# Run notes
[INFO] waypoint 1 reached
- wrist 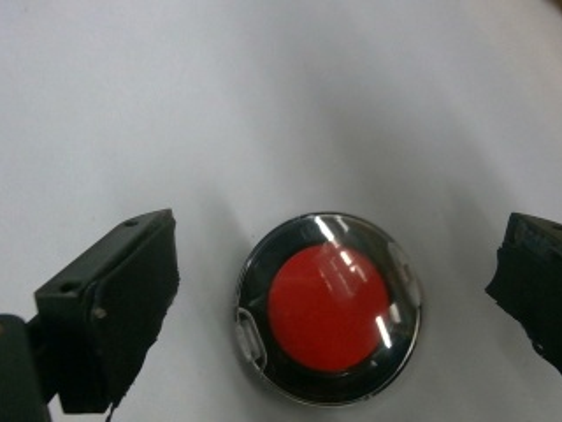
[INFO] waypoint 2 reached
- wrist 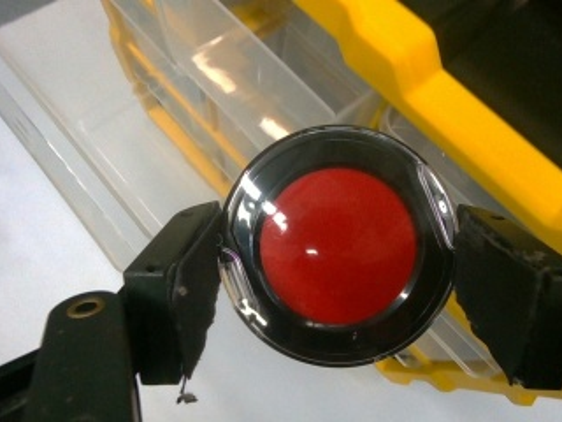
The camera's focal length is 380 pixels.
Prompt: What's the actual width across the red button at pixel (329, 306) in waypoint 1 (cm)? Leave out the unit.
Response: 3.7

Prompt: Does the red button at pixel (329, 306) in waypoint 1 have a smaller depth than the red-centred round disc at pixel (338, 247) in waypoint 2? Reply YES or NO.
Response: NO

